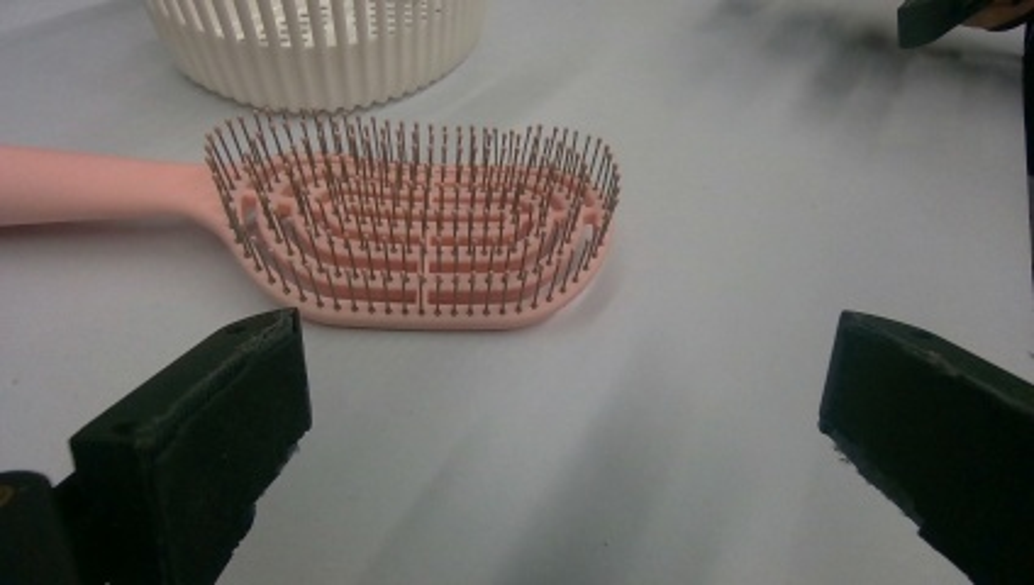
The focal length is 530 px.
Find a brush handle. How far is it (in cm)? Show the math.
Pixel: (59, 186)
Opposite edges: (109, 157), (109, 218)
Size in the image = 218 - 157 = 61 px
Real size ≈ 1.8 cm
Distance = focal length × real size / size in the image = 530 × 1.8 / 61 = 15.6 cm
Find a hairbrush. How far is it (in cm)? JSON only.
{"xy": [403, 225], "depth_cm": 17.0}
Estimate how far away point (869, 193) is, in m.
0.238
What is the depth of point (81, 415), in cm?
13.4
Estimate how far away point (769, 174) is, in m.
0.237
